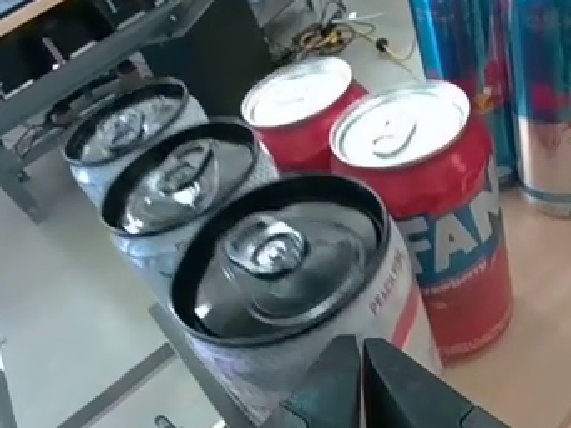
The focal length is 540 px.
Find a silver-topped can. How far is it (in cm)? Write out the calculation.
Pixel: (207, 163)
Edges: (125, 257), (242, 124)
Apparent size = sqrt((242 - 125)**2 + (257 - 124)**2) = 177 px
Real size ~ 5.5 cm
Distance = focal length * real size / apparent size = 540 * 5.5 / 177 = 16.8 cm
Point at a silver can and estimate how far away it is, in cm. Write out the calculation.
Pixel: (136, 116)
Edges: (72, 175), (185, 85)
Apparent size = sqrt((185 - 72)**2 + (175 - 85)**2) = 144 px
Real size ~ 5.5 cm
Distance = focal length * real size / apparent size = 540 * 5.5 / 144 = 20.6 cm
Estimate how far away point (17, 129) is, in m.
2.80
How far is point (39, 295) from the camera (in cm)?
223.3
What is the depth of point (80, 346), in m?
1.93
